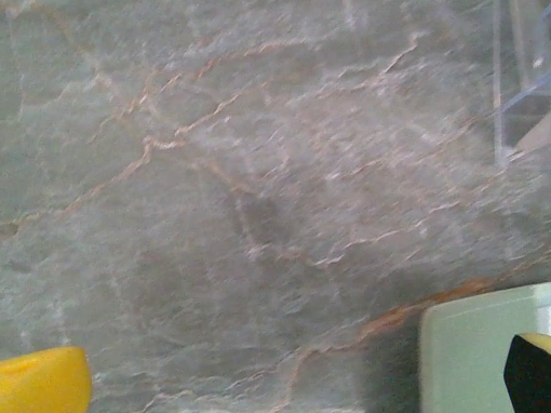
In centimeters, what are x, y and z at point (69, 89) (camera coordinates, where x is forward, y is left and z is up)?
(15.3, 7.4, 4.2)

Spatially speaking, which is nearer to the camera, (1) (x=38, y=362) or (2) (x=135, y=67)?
(1) (x=38, y=362)

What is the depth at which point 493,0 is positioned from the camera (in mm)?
158

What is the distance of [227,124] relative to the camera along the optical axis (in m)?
0.15

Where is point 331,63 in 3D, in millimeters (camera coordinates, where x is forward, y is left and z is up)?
(156, -21, 53)

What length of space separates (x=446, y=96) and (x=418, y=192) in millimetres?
38

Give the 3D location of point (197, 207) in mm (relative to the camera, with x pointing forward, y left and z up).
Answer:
(155, 28, 0)

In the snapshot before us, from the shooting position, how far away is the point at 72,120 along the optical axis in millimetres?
153

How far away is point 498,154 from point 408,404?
0.10 meters

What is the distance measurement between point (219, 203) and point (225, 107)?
0.04 metres

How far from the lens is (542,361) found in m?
0.08

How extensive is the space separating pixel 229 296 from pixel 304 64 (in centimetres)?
8.9

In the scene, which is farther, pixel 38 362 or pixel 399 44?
pixel 399 44

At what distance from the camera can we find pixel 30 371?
7.9cm

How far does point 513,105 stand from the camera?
0.16 metres

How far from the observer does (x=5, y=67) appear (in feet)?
0.50

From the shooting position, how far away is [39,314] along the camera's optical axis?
0.503 feet

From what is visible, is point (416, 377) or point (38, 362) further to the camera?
point (416, 377)

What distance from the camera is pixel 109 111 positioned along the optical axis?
0.504 ft

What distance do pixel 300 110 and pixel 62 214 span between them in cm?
9.3

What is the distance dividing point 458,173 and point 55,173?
0.484 feet
